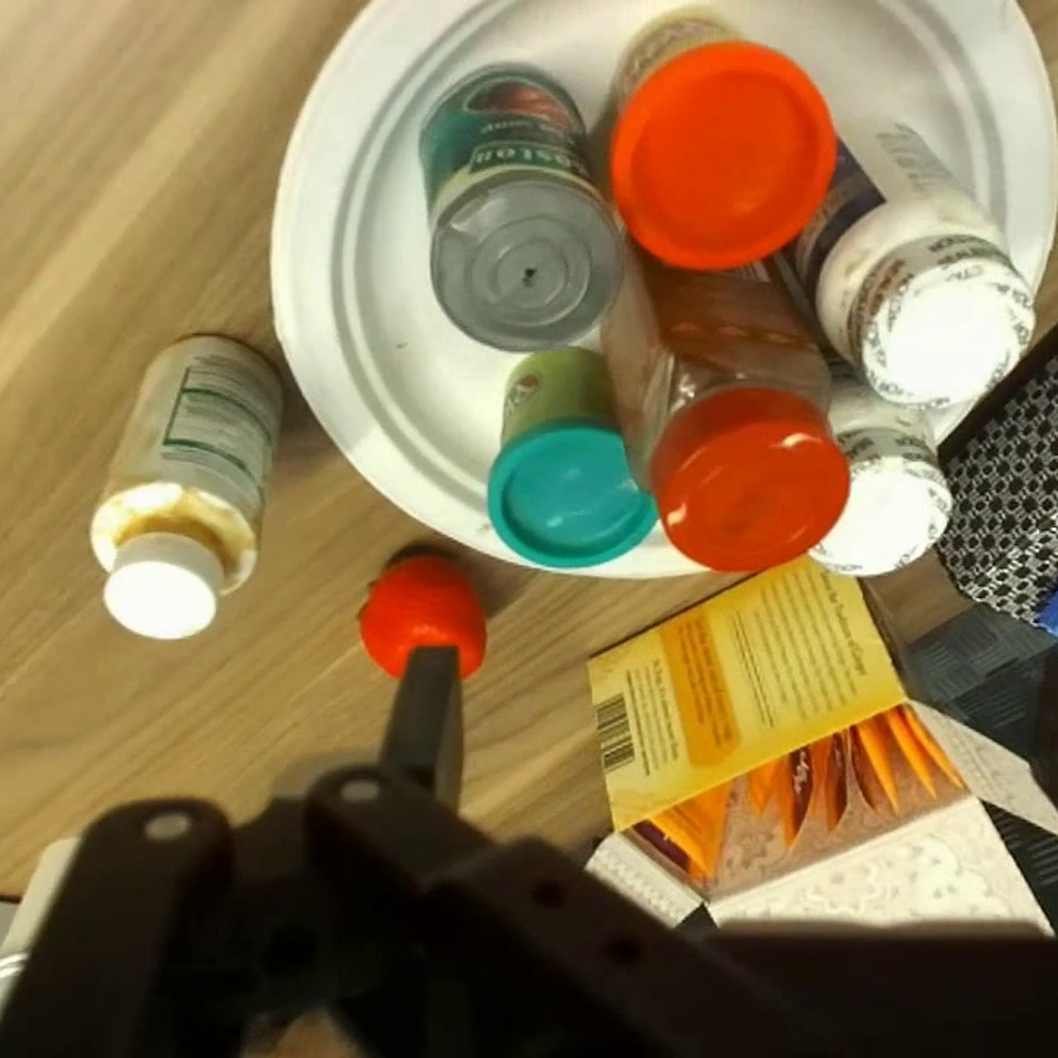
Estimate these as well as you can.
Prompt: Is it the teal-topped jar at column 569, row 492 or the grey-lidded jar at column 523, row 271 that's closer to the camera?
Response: the grey-lidded jar

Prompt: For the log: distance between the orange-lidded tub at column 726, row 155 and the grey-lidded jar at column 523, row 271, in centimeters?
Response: about 5.3 cm

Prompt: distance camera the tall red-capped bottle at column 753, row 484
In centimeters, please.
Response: about 24.0 cm

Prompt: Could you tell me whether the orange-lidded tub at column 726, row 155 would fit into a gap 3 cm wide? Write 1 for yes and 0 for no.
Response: 0

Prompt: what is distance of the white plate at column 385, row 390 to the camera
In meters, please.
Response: about 0.328 m

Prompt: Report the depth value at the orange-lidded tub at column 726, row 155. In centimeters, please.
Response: about 24.4 cm

